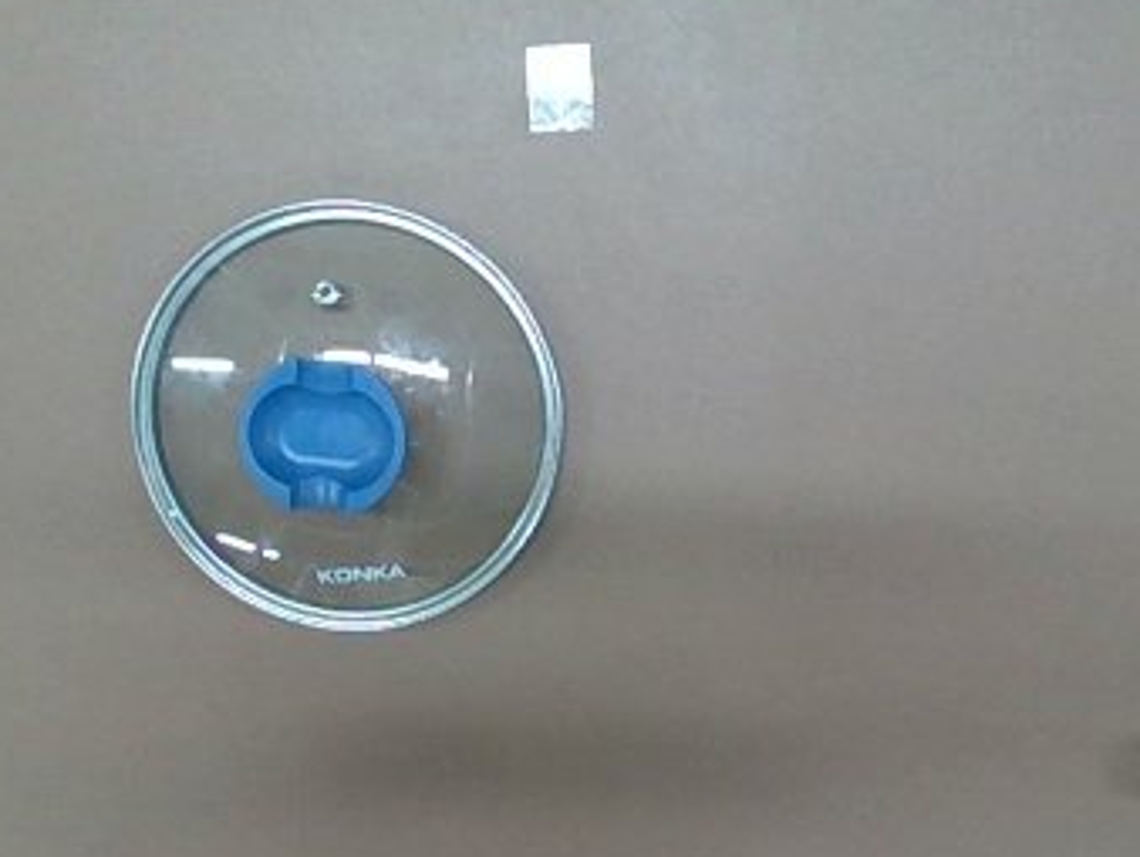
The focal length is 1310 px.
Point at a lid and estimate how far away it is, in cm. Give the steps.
Pixel: (345, 386)
Endpoints: (349, 200), (349, 629)
Apparent size = 629 - 200 = 429 px
Physical size: about 17.1 cm
Distance from the camera = focal length * physical size / apparent size = 1310 * 17.1 / 429 = 52.2 cm
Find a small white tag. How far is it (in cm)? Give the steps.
Pixel: (558, 72)
Endpoints: (559, 45), (559, 129)
Apparent size = 129 - 45 = 84 px
Physical size: about 3.1 cm
Distance from the camera = focal length * physical size / apparent size = 1310 * 3.1 / 84 = 48.3 cm
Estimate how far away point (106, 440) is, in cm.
53.3
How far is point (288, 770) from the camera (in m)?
0.569
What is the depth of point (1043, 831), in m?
0.571
